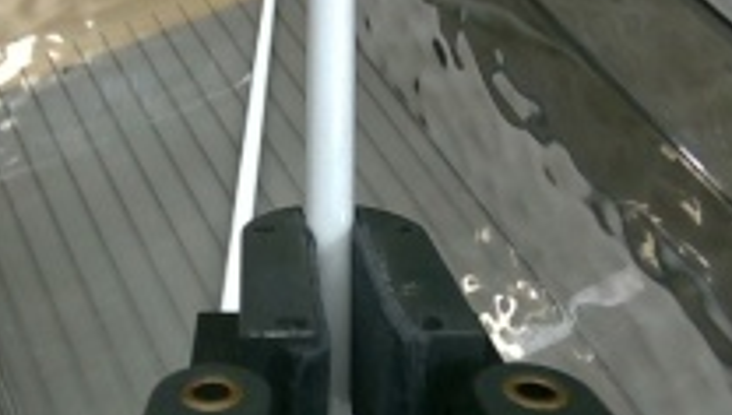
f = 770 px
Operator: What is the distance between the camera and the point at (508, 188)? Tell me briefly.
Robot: 22.8cm from the camera.
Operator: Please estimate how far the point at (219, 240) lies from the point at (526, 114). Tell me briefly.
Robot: The distance is about 9.3cm.
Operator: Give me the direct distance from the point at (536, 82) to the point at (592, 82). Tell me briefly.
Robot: Approximately 1.8cm.
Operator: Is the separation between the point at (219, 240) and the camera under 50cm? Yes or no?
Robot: yes
